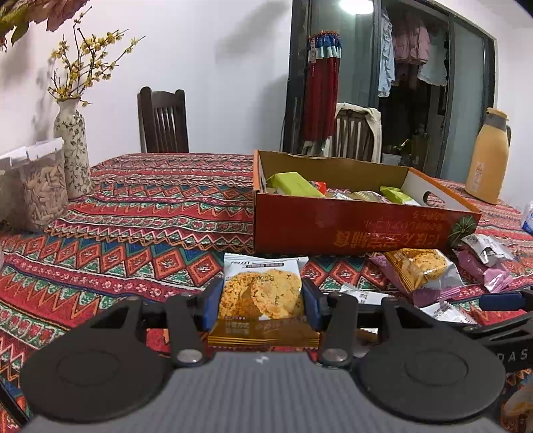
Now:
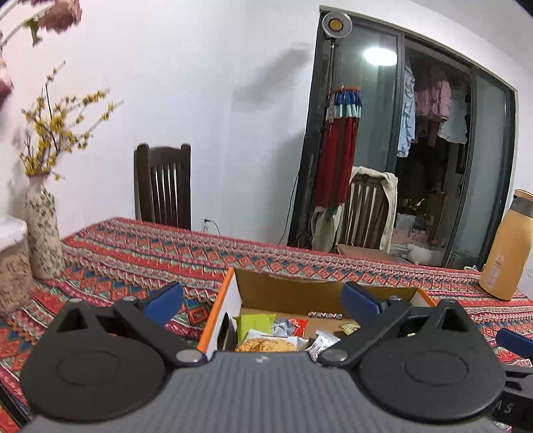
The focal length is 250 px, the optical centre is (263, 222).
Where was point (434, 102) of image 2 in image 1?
[412, 47]
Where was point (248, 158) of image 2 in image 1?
[235, 104]
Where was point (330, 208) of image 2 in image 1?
[318, 141]
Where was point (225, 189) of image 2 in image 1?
[215, 136]
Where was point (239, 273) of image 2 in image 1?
[262, 155]
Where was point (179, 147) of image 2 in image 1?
[174, 92]
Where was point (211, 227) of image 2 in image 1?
hidden
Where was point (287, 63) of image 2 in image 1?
[266, 15]
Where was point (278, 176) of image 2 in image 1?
[266, 118]
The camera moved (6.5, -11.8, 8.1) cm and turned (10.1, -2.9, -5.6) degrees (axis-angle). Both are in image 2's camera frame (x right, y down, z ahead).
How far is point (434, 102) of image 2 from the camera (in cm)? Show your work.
In image 1: (412, 47)
Lens distortion: too large to triangulate
Depth by eye ≈ 206.6 cm
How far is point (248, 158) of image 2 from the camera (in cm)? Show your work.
In image 1: (235, 104)
Lens distortion: too large to triangulate
Depth by eye ≈ 182.6 cm
